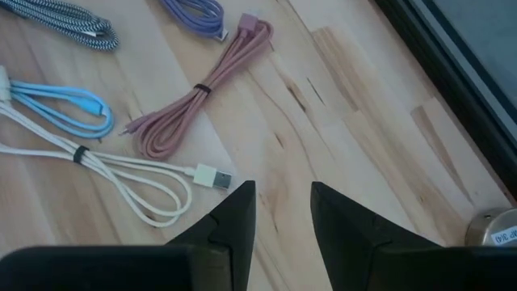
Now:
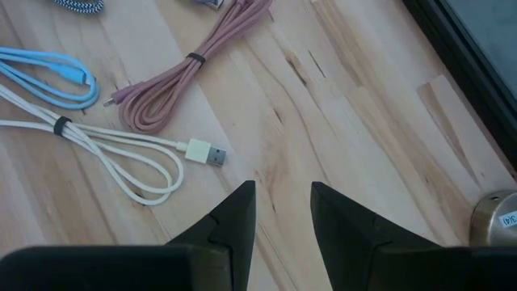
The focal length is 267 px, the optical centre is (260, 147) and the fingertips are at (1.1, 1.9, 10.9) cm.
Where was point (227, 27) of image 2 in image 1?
[232, 58]
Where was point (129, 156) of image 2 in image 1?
[142, 182]
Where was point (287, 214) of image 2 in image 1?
[289, 233]
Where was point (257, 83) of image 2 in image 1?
[259, 110]
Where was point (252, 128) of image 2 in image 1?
[255, 153]
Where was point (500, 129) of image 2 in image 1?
[492, 150]
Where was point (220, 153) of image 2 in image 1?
[225, 177]
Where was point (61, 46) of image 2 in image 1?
[80, 81]
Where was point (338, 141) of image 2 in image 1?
[335, 163]
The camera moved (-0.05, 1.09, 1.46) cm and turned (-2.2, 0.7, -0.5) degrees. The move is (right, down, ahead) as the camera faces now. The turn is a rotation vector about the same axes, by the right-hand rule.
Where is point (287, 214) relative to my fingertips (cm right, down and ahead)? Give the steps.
In image 1: (289, 233)
Lens distortion: small
With the camera's turn undone = (289, 233) rotated by (2.2, -0.7, 0.5) degrees = (285, 222)
Parallax in y = 222 - 214 = 8 px, too small to triangulate
Depth ≈ 19.8 cm
Right of the camera = (x - centre x) × depth / focal length = (287 - 260) × 19.8 / 267 = 2.0 cm
Down from the camera = (y - centre y) × depth / focal length = (214 - 147) × 19.8 / 267 = 5.0 cm
Offset = (right, down, depth) - fingertips = (2.0, 5.0, 19.8) - (1.1, 1.9, 10.9) = (0.9, 3.1, 8.9) cm
Is that point where the fingertips would close? no
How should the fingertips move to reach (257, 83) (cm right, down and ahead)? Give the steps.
In image 1: (259, 110)
Lens distortion: small
With the camera's turn undone = (259, 110) rotated by (2.2, -0.7, 0.5) degrees = (256, 99)
Parallax in y = 99 - 83 = 16 px
Pixels from centre = 99 - 147 = -48 px
Depth = (focal length × move down - pixels from centre × move ahead) / parallax = (267 × 1.09 - (-48) × 1.46) / 16 = (291.03 - (-70.08)) / 16 = 361.11 / 16 = 22.6 cm
Right of the camera = (x - centre x) × depth / focal length = (257 - 260) × 22.6 / 267 = -0.3 cm
Down from the camera = (y - centre y) × depth / focal length = (83 - 147) × 22.6 / 267 = -5.4 cm
Offset = (right, down, depth) - fingertips = (-0.3, -5.4, 22.6) - (1.1, 1.9, 10.9) = (-1.4, -7.3, 11.7) cm
Is that point where the fingertips would close? no
